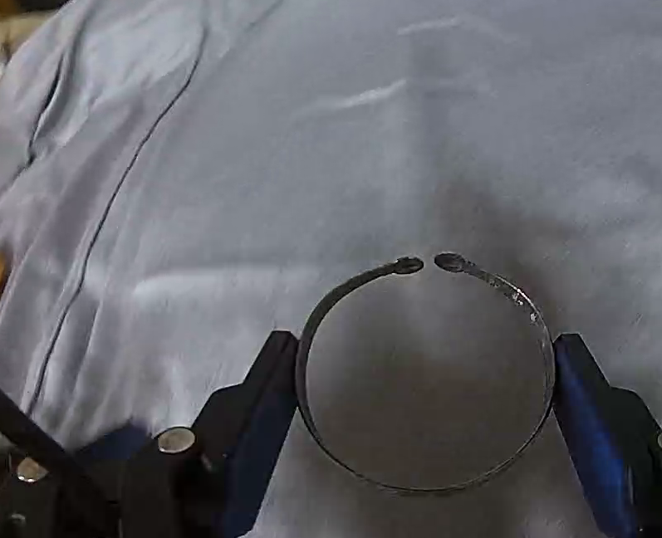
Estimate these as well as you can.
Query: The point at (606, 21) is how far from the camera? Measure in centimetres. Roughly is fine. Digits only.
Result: 22
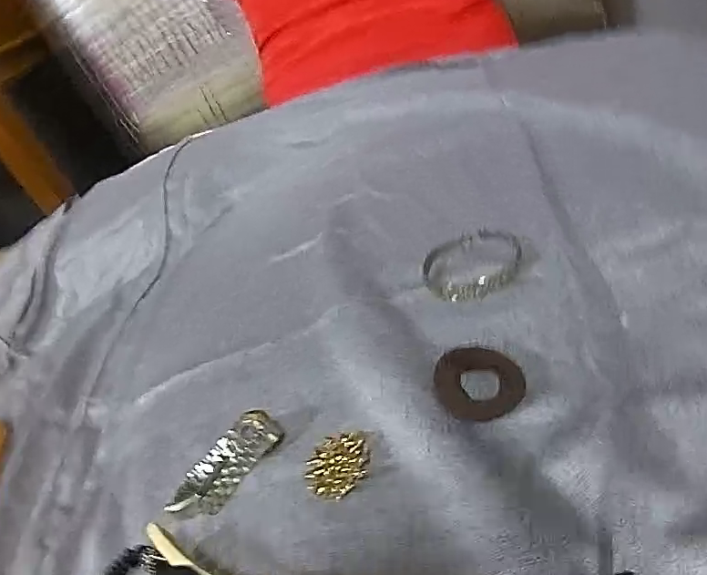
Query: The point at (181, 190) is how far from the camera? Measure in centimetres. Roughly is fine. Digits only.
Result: 69
